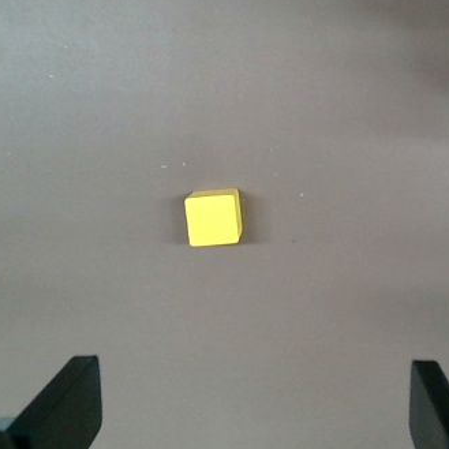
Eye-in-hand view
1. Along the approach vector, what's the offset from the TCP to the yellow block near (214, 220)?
around 14.2 in
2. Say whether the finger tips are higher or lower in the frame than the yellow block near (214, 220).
lower
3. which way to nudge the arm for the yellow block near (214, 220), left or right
left
